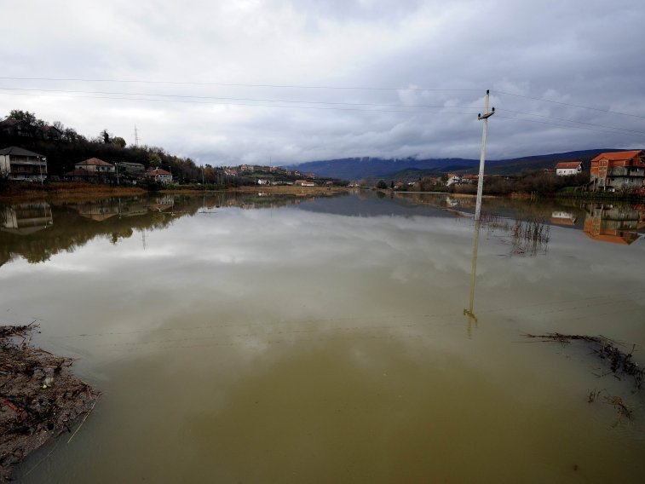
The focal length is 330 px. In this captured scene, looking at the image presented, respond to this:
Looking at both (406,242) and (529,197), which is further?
(529,197)

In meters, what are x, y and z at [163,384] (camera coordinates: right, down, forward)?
(-2.08, 1.87, 4.29)

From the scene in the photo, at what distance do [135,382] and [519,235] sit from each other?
16.5 metres

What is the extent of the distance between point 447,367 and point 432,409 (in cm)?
100

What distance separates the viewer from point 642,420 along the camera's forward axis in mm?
3680

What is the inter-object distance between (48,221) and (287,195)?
39755 mm

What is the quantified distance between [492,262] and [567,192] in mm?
50315

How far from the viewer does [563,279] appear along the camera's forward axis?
8.82m

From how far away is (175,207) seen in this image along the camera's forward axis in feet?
104

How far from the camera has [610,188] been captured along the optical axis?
49611 mm

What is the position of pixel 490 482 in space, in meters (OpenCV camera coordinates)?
(1.55, 2.22, 2.97)

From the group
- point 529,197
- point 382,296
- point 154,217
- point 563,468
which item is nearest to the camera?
point 563,468

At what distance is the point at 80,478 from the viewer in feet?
9.87

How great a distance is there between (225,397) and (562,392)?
14.3 feet

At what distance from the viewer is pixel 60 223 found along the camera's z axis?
62.3 feet

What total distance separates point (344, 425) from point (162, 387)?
241cm

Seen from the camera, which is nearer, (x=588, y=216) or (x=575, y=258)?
(x=575, y=258)

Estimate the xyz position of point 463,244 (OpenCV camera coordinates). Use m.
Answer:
(5.93, 0.10, 13.61)

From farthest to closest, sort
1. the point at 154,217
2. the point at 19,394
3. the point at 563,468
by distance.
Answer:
the point at 154,217
the point at 19,394
the point at 563,468

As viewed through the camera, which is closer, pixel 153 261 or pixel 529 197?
pixel 153 261

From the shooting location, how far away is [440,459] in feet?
10.6

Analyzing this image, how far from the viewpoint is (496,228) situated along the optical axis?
18.2m

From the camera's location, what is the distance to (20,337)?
541 centimetres
